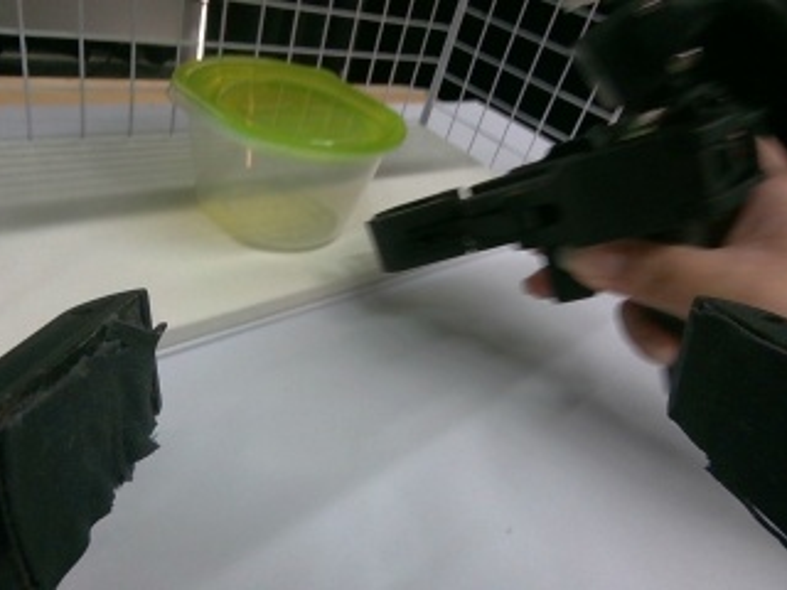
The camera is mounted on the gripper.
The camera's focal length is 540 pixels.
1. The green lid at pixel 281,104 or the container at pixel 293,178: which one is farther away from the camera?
the green lid
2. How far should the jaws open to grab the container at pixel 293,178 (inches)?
3.8 in
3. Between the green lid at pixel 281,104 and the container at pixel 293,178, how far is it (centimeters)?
6.4 cm
